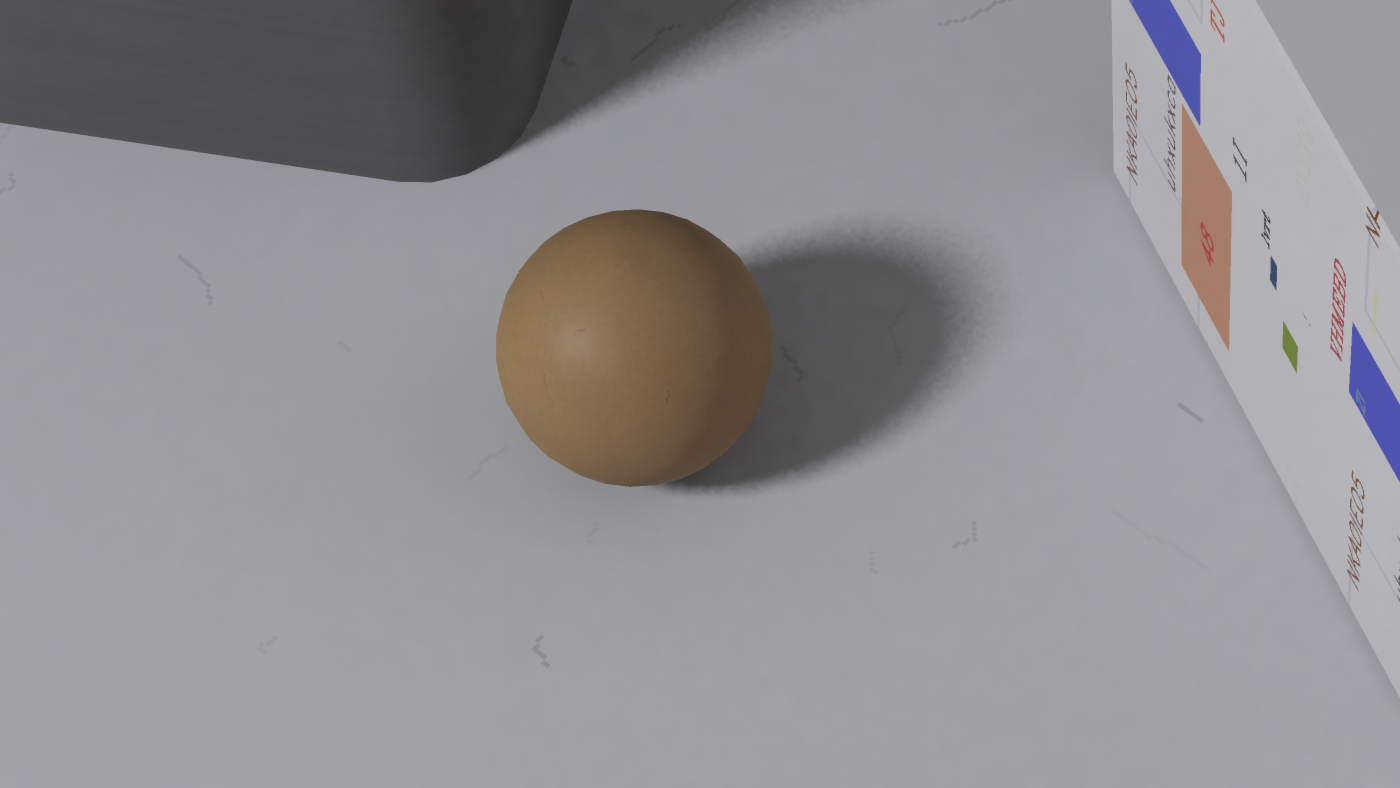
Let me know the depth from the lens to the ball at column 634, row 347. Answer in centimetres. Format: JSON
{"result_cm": 72.6}
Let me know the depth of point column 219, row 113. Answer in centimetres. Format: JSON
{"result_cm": 79.5}
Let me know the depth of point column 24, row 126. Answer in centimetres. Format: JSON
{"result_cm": 81.1}
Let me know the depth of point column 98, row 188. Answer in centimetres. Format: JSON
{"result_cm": 80.2}
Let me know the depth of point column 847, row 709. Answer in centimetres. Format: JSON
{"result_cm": 73.1}
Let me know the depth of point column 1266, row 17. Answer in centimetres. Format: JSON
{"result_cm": 67.7}
